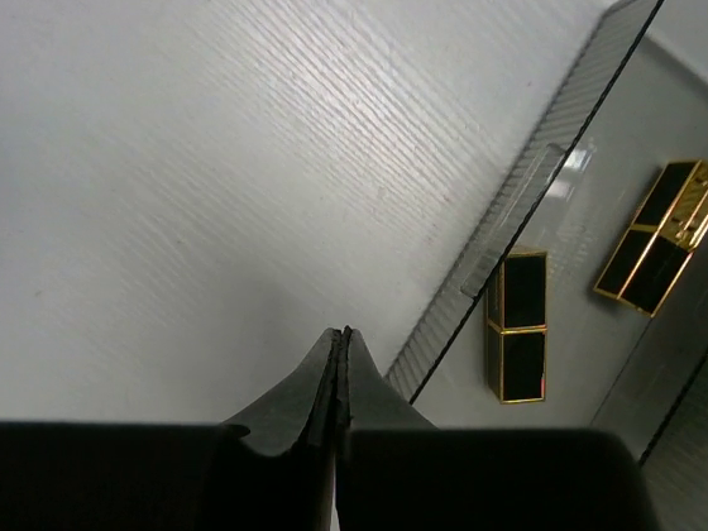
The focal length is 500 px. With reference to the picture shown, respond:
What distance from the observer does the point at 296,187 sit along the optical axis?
0.789 ft

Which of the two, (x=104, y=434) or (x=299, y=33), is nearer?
(x=104, y=434)

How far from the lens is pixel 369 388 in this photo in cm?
9.6

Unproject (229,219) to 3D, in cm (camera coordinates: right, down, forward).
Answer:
(-6.0, -2.2, 24.0)

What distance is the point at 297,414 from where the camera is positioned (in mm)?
83

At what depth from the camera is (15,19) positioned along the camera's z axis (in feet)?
0.720

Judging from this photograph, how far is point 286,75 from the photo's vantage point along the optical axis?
0.232 metres

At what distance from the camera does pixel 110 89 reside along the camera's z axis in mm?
227

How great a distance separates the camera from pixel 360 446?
3.2cm

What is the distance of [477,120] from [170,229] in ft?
0.516

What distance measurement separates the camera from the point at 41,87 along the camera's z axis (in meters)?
0.224

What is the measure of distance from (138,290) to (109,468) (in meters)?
0.229

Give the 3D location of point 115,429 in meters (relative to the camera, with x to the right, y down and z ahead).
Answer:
(-0.016, 0.011, 0.034)

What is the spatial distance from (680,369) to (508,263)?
13.5 cm

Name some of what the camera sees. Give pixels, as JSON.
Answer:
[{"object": "pulled-out clear drawer", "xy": [553, 177]}]

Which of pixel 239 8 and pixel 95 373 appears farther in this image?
pixel 95 373

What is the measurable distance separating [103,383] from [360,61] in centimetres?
20.2

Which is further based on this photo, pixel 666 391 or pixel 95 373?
pixel 666 391
